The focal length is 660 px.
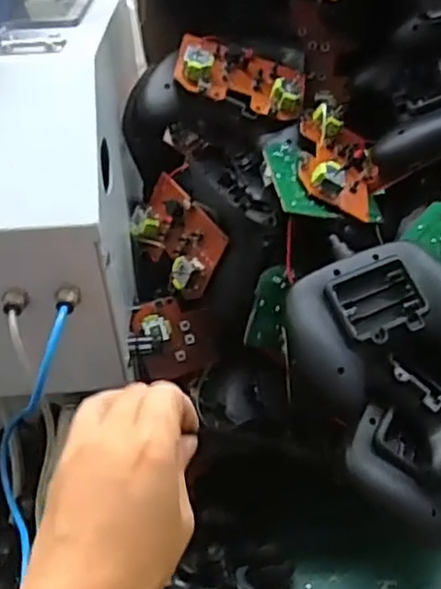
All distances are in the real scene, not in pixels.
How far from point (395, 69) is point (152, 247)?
23.3cm

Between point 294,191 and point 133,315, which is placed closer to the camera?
point 294,191

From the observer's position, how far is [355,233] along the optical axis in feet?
1.500

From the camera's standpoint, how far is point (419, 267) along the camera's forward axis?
41.7 cm

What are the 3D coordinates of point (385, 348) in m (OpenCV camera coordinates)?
(0.103, 0.034, 0.404)

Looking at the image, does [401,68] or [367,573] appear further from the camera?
[401,68]

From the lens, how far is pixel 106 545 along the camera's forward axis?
0.263m

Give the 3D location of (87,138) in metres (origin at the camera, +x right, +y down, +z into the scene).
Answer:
(-0.074, -0.087, 0.385)

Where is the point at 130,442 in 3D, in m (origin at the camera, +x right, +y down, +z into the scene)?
(-0.039, 0.065, 0.287)

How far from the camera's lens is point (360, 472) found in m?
0.387

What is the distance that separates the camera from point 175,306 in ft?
1.564

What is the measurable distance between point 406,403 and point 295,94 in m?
0.227

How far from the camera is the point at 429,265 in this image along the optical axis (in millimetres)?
419

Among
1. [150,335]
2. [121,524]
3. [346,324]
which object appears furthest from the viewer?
[150,335]

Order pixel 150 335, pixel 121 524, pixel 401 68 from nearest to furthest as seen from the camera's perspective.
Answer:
pixel 121 524 → pixel 150 335 → pixel 401 68

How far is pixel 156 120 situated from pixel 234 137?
0.183 feet

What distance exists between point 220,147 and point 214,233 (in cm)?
6.7

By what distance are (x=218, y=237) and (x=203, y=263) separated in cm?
2.0

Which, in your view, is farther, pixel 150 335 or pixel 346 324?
pixel 150 335

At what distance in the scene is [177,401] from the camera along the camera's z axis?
31.9 cm

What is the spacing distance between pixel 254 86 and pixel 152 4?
136 mm

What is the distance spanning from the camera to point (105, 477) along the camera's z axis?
0.279 m

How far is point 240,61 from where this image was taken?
1.595 feet
